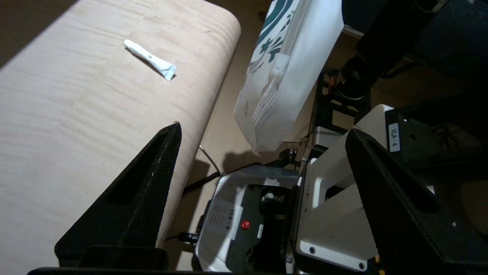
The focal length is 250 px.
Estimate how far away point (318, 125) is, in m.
0.585
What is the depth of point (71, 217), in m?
0.211
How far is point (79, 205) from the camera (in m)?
0.216
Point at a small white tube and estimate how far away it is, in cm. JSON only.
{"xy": [150, 60], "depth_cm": 30.0}
